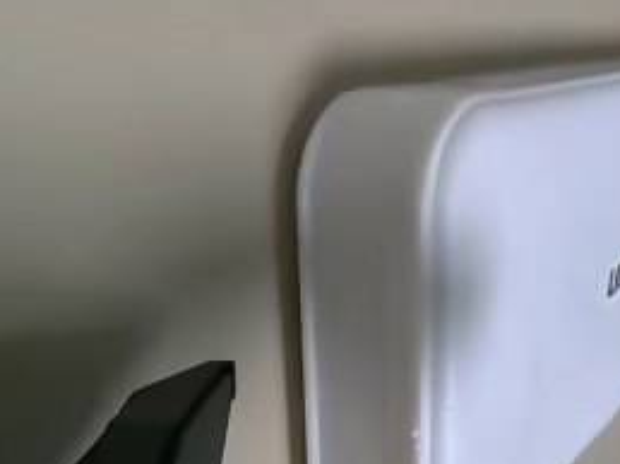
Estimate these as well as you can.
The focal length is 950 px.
Query: I want to know how far point column 311, row 419 is from the camera. In centimeters, please. Number only.
Result: 16.7
Query: Tell me the distance between point column 294, row 256 and point column 455, row 121. In centimeters, please. Number only.
Result: 3.6
Query: If I'm looking through this camera, how far away is point column 294, row 256, in centimeters? Number only.
Result: 16.4
Query: Estimate the distance from the camera to point column 428, row 441. In centimeters, please. Number only.
Result: 15.4
Query: Need depth of point column 383, row 340 from the camera. In centimeters, please. Number only.
Result: 15.4
Query: Estimate how far from the lens point column 455, row 121 is. In centimeters, please. Number only.
Result: 14.8
